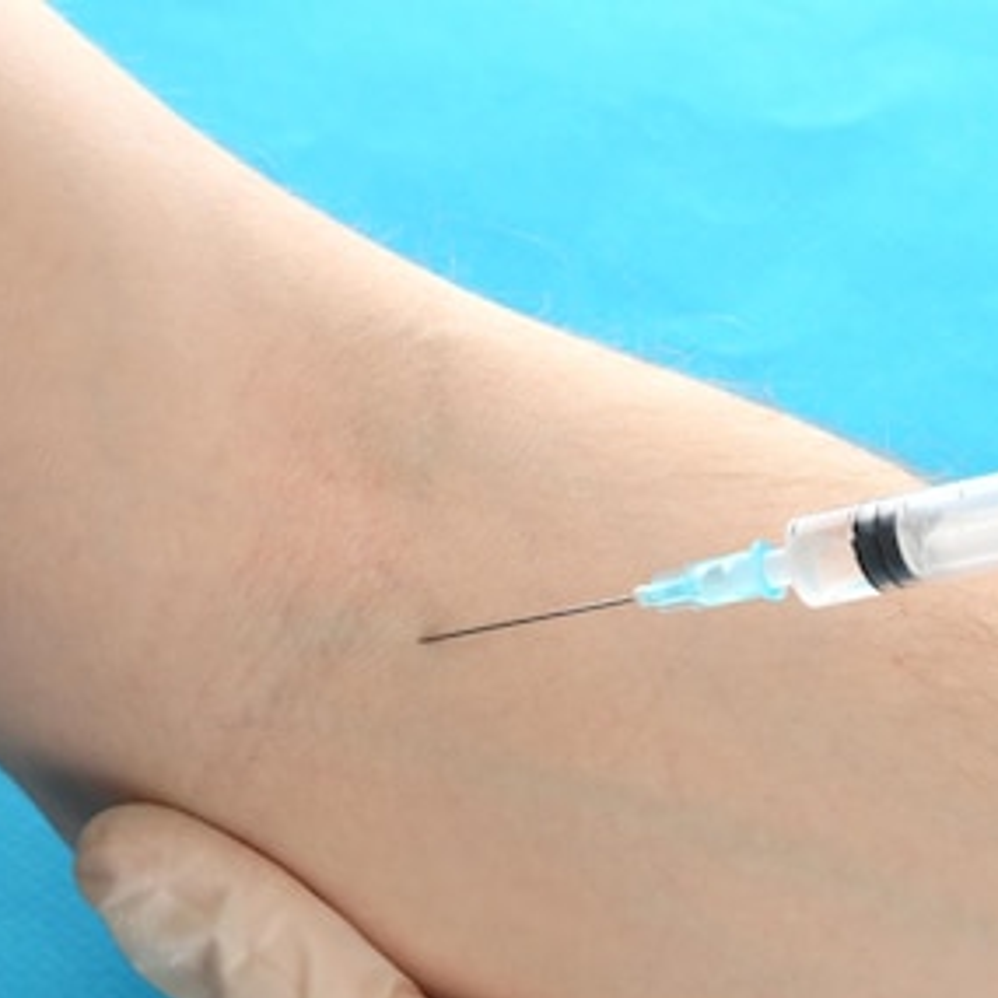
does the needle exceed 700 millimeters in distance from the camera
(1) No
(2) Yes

1

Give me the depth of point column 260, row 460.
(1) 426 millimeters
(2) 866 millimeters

1

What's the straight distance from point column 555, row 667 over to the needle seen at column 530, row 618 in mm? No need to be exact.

7 millimeters.

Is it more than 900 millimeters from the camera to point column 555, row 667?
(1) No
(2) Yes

1

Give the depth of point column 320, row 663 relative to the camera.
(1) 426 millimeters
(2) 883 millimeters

1

